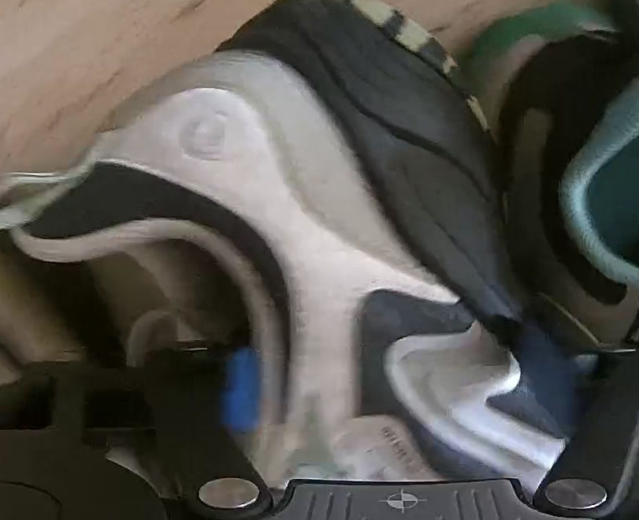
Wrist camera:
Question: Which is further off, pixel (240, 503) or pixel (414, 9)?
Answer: pixel (414, 9)

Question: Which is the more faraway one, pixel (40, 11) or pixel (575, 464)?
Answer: pixel (40, 11)

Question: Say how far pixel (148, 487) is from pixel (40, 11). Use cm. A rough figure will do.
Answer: 18 cm

